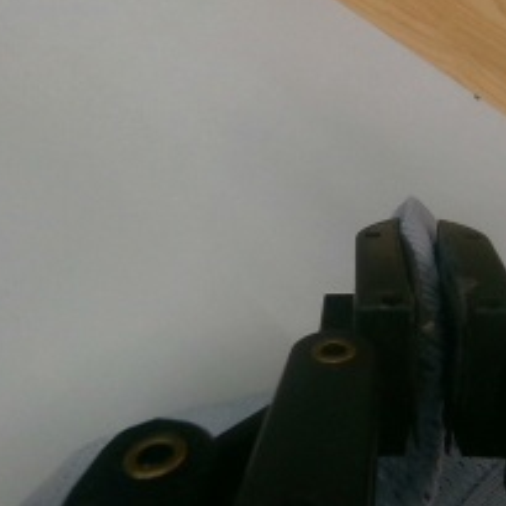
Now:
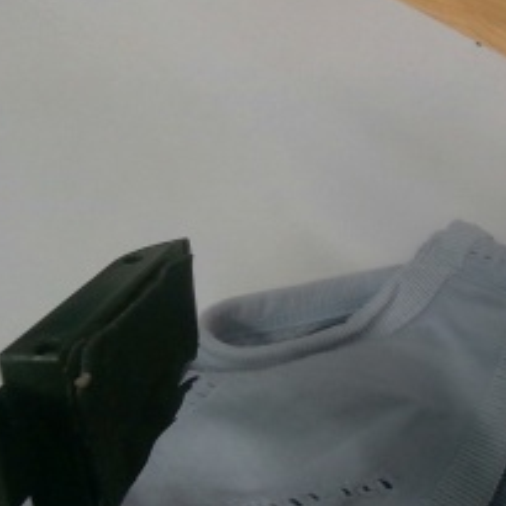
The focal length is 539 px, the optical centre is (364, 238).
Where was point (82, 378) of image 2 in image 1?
on the gripper
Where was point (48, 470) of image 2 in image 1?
on the gripper
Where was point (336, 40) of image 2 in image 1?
[321, 78]
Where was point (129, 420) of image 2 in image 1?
on the gripper
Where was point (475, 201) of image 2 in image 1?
hidden
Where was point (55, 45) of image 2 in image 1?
out of view
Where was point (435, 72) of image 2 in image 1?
[431, 127]
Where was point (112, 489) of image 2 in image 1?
on the gripper
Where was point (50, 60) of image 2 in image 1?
out of view
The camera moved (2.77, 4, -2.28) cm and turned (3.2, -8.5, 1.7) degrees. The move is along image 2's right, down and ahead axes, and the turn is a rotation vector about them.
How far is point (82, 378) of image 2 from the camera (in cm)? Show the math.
Same point in image 1: it moves with the camera, so can't triangulate
Estimated depth ≈ 6.1 cm
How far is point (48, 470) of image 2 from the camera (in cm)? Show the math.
Same point in image 1: it moves with the camera, so can't triangulate
Estimated depth ≈ 6.3 cm
